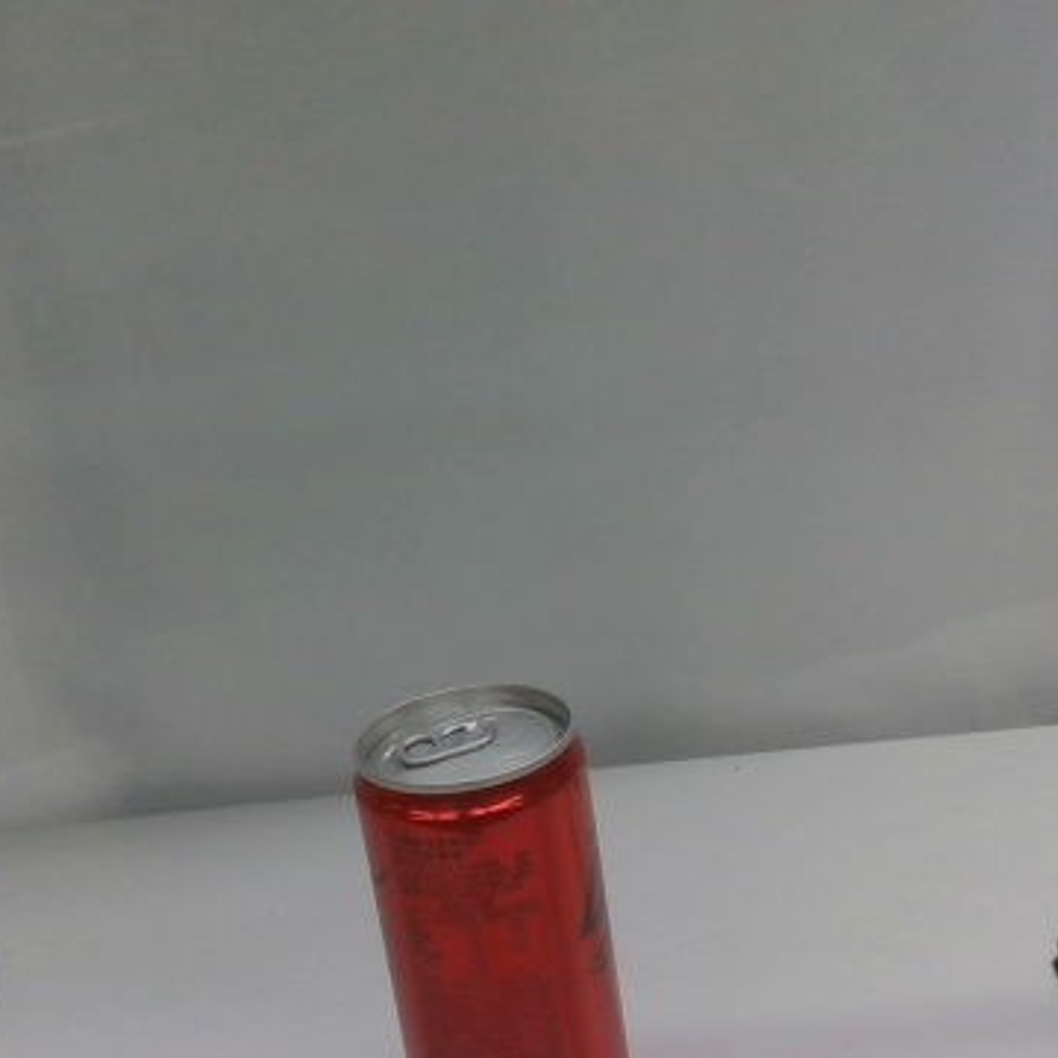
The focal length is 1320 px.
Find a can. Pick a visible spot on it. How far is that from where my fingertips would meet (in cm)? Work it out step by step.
Where the fingertips would meet: at (537, 893), depth ~ 11.9 cm
Can: at (471, 753), depth ~ 30.5 cm
Ahead = object depth - fingertip depth = 30.5 - 11.9 = 18.6 cm
Right of the fingertips ~ -0.4 cm
Down from the fingertips ~ 1.8 cm
Straight-line distance = sqrt(ahead**2 + right**2 + down**2) = sqrt(18.6**2 + (-0.4)**2 + 1.8**2) = 18.7 cm
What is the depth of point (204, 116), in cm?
54.1
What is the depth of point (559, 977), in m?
0.300
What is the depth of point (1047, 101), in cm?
52.9
